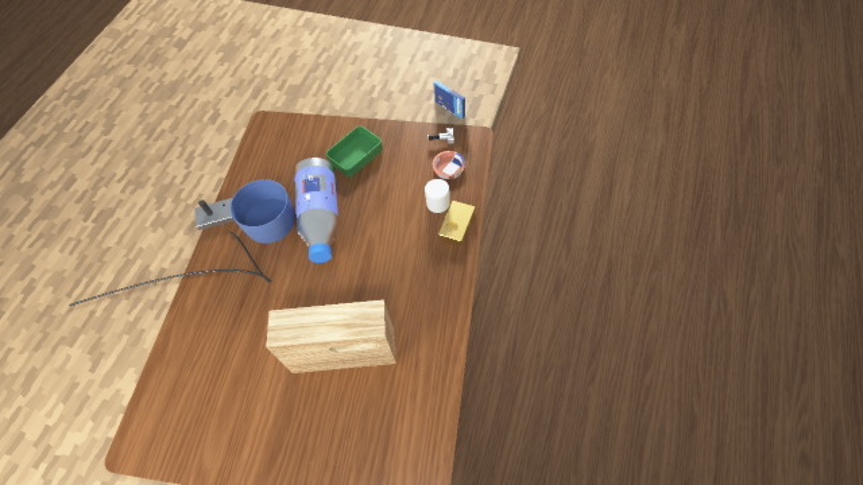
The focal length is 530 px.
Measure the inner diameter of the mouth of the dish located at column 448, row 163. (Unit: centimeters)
4.3
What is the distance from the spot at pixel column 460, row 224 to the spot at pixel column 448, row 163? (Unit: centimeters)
12.1
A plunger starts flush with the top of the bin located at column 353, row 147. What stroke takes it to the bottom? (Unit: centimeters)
1.7
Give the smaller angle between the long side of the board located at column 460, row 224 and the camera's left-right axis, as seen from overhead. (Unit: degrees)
69
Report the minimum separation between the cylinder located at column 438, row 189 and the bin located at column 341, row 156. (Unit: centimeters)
12.0
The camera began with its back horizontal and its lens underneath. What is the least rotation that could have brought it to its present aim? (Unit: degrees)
30
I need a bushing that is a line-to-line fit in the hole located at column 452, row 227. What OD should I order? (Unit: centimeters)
1.7
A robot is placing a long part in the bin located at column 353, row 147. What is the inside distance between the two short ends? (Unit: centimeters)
7.5
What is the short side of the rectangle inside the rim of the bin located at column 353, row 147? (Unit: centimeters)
5.1
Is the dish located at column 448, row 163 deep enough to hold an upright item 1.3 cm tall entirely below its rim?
no
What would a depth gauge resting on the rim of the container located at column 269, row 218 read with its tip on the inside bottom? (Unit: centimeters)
4.3
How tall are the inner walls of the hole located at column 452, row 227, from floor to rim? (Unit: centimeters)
0.5
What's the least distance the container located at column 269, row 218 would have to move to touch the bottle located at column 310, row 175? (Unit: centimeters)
0.7
